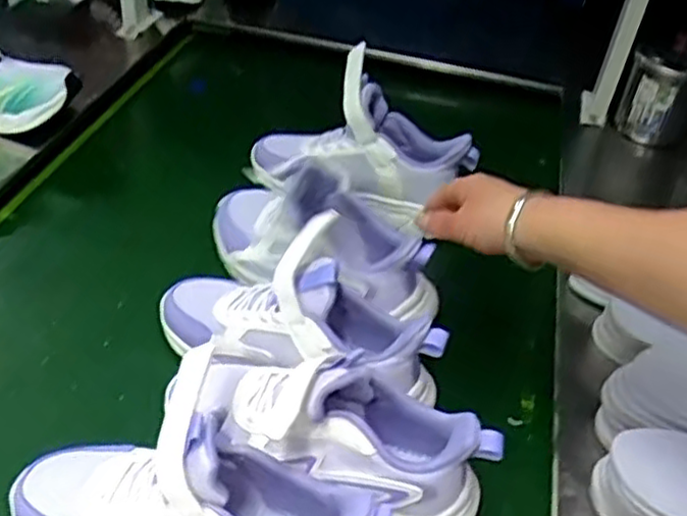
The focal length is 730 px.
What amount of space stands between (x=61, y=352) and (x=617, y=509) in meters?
0.442

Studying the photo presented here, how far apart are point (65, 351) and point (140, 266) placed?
0.371 feet

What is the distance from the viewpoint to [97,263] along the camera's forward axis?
69.0cm

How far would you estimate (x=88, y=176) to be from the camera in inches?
30.07

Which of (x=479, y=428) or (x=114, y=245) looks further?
(x=114, y=245)

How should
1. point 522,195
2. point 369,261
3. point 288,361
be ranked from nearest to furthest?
1. point 522,195
2. point 288,361
3. point 369,261

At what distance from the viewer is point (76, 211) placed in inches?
29.13

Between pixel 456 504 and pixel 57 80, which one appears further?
pixel 57 80

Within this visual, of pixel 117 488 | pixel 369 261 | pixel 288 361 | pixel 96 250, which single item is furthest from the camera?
pixel 96 250

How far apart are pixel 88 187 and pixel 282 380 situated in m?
0.365

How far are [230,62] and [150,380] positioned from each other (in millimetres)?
613

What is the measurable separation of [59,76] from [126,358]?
0.343 metres

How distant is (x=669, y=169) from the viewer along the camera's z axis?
0.977 metres

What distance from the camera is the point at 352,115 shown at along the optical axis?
711mm

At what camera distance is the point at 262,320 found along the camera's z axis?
1.817 feet

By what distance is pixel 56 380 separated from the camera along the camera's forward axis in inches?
23.01

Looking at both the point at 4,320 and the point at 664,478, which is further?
the point at 4,320

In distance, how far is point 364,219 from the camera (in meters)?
0.622

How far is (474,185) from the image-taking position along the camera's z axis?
0.534m

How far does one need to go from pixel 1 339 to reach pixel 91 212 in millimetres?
175

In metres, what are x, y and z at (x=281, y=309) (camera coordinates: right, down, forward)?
(-0.046, 0.038, 0.540)

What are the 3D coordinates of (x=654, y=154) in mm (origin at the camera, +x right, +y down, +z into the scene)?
(398, -132, 930)

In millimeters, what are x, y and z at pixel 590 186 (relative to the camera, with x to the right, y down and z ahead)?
(352, -102, 1036)
